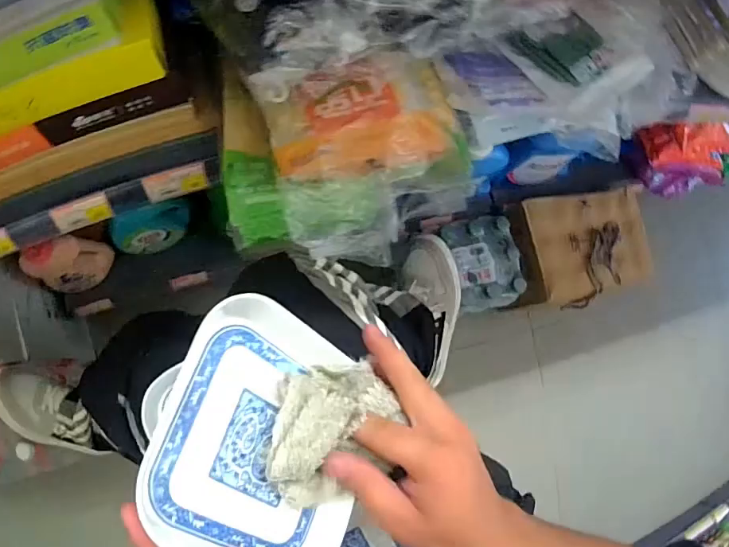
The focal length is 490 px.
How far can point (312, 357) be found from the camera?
30.5cm

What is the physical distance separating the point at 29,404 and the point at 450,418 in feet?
2.149

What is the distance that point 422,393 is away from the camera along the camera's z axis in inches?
12.00

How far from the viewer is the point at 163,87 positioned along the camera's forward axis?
1.486 feet

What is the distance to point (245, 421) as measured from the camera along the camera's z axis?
0.265 m

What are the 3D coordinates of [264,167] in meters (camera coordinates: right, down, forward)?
(-0.095, -0.106, 0.468)

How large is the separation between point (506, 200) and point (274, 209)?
656mm

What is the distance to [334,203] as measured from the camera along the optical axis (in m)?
0.459

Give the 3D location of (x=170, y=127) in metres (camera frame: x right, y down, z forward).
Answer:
(-0.203, -0.166, 0.489)

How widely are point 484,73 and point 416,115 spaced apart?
0.417ft

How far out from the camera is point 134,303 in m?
0.852

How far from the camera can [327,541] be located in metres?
0.278

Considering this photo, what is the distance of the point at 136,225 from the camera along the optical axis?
2.426ft

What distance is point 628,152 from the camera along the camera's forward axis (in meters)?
0.969

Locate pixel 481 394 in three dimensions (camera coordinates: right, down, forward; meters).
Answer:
(0.269, 0.262, 1.059)

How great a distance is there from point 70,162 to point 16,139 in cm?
10.7
